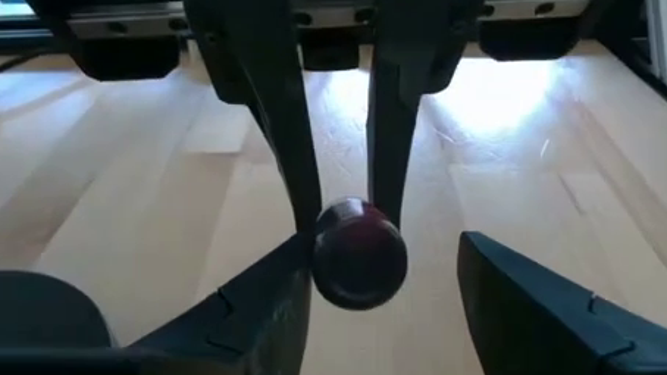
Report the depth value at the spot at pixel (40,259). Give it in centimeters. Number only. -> 25.9
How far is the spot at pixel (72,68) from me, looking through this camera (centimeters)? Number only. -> 47.1
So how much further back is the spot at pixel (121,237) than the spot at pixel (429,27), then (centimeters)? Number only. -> 13.6
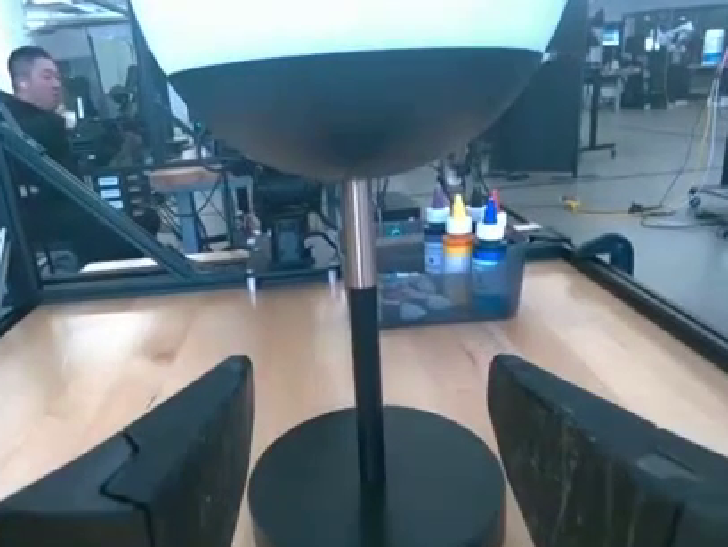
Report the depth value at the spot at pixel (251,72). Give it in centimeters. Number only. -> 20.8
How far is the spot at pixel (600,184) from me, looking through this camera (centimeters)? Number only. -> 469.1
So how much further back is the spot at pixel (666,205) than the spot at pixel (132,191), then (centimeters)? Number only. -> 185.7
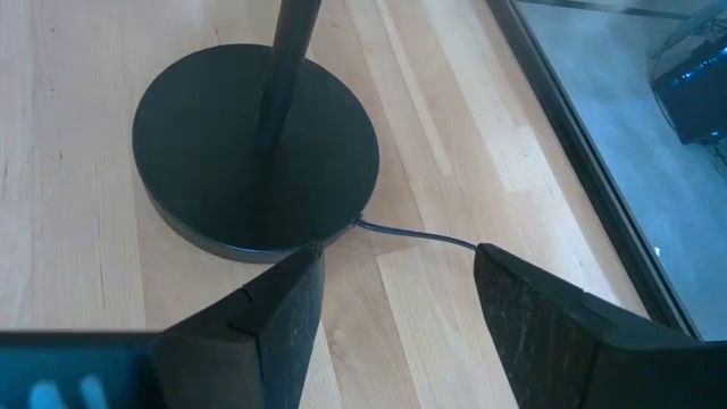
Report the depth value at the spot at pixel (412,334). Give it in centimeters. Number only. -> 24.3
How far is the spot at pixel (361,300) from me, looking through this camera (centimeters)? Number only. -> 24.0
